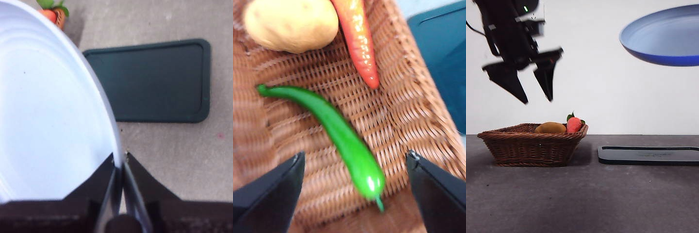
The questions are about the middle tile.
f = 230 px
| fingers to the wicker basket seen at column 408, row 117 forward along the approach axis | 105 millimeters. |
| gripper-frame vertical shift to the rounded yellow fruit seen at column 290, row 21 | 77 millimeters up. |
| lateral gap from the jaws to the wicker basket seen at column 408, row 117 | 54 millimeters right. |
| axial distance tip to the rounded yellow fruit seen at column 290, row 21 | 118 millimeters. |
| the rounded yellow fruit seen at column 290, row 21 left/right of gripper | Left. |
| the pepper seen at column 342, row 134 horizontal offset from tool tip | 13 millimeters left. |
